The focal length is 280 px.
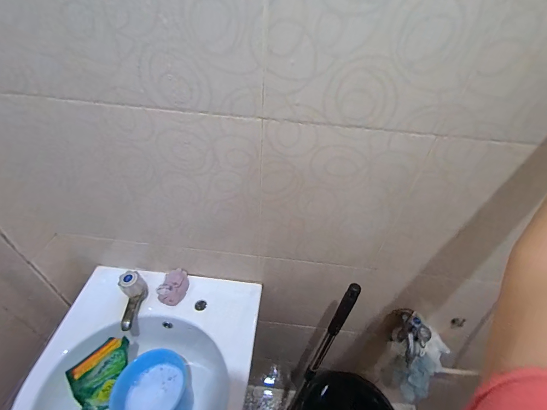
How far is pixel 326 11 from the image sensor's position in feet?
1.01

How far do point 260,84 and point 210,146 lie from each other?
0.410 feet

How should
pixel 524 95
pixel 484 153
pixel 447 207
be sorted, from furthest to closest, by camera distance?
1. pixel 447 207
2. pixel 484 153
3. pixel 524 95

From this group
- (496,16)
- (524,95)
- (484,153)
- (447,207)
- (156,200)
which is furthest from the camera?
(156,200)

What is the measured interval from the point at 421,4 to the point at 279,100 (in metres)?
0.18

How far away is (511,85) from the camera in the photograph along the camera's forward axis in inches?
13.30

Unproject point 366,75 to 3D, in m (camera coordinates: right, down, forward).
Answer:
(0.116, -0.160, 0.345)

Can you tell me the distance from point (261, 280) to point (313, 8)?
0.55 metres

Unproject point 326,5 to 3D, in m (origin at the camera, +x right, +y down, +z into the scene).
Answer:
(0.058, -0.218, 0.303)

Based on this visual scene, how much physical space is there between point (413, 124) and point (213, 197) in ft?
1.13

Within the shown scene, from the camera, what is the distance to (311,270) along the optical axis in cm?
64.0

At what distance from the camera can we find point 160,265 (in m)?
0.68

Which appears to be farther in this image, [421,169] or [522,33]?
[421,169]

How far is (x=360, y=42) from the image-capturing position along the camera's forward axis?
0.32 m

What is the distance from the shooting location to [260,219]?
0.54 meters

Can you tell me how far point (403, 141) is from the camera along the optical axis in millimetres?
402

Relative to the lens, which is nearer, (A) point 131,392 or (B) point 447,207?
(B) point 447,207

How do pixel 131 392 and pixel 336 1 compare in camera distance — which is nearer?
pixel 336 1

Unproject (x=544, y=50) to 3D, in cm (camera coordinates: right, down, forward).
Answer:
(30.2, -17.2, 30.9)

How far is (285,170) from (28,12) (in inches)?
14.91

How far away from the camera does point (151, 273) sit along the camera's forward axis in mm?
683

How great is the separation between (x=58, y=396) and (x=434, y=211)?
2.602 ft

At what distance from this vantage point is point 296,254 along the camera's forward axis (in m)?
0.60
